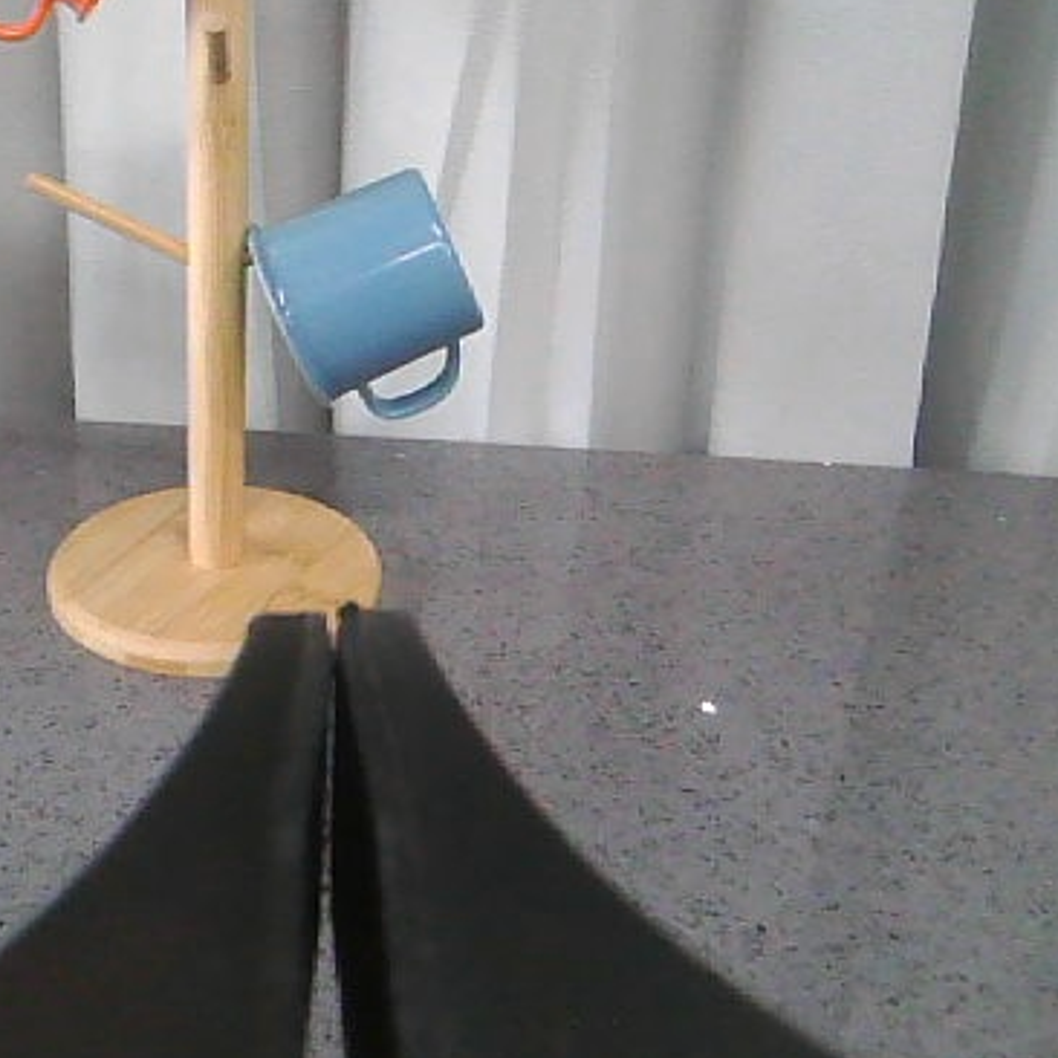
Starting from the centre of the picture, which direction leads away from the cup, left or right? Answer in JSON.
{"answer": "right"}
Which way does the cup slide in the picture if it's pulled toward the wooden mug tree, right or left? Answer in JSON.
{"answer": "left"}
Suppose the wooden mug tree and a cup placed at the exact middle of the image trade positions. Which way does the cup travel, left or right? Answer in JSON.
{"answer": "left"}
